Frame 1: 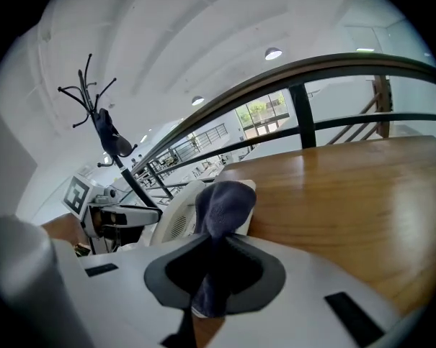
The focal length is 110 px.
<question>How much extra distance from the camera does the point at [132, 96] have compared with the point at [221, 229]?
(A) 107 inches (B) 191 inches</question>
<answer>A</answer>
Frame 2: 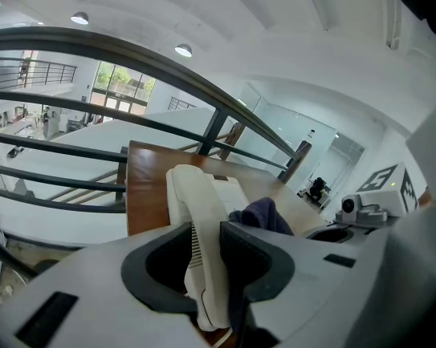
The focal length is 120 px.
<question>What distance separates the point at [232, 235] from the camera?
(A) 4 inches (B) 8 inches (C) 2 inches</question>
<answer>A</answer>
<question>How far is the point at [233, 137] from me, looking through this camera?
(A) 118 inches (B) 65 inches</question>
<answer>A</answer>
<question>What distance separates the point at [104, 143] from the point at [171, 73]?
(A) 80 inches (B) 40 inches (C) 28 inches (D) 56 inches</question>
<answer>A</answer>
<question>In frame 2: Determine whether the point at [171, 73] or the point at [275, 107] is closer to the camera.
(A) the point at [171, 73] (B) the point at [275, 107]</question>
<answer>A</answer>
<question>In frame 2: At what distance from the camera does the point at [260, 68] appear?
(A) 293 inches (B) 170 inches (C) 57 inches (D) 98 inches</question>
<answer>D</answer>
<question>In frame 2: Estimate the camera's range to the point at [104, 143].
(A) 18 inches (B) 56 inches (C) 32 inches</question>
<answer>B</answer>
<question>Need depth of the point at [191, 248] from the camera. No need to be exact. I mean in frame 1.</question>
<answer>3 inches</answer>
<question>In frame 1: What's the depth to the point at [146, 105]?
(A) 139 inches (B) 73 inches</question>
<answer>A</answer>
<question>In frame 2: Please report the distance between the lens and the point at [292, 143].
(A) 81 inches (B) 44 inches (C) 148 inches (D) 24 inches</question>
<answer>C</answer>
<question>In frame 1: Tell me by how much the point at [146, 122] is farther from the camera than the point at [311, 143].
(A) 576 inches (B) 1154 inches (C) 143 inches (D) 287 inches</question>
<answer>C</answer>
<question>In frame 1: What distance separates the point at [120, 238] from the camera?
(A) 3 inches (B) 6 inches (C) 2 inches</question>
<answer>B</answer>
